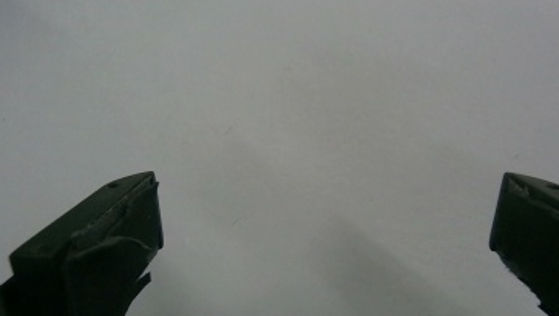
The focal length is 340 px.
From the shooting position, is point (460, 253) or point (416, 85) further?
point (416, 85)

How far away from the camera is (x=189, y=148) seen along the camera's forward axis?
0.598ft

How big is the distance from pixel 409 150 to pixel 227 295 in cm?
11.1

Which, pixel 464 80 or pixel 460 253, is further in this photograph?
pixel 464 80

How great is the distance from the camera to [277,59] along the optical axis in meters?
0.20

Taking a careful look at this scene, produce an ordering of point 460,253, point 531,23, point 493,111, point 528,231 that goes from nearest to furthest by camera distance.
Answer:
point 528,231 < point 460,253 < point 493,111 < point 531,23

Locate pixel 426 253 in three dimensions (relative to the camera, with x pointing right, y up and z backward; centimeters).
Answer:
(6.5, -4.2, -14.4)

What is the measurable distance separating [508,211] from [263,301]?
10.3 cm

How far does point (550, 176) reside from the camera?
152 mm

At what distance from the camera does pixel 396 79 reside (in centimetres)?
18.6

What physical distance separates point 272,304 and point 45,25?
0.24 meters

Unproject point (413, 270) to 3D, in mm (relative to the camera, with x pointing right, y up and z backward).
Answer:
(58, -49, -142)

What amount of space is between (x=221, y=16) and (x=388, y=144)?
0.14 m

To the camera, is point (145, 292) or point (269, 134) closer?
point (145, 292)

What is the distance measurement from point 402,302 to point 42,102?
0.747ft

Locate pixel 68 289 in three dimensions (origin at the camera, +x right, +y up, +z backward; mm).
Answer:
(-36, -23, -58)

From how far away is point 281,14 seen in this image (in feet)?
0.72

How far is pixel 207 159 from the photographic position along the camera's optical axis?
178 millimetres

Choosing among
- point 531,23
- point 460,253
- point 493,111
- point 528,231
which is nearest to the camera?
point 528,231

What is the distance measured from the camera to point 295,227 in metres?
0.16

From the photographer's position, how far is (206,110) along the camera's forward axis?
192mm

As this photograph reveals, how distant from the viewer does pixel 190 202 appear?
0.552ft

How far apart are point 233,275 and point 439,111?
0.13m
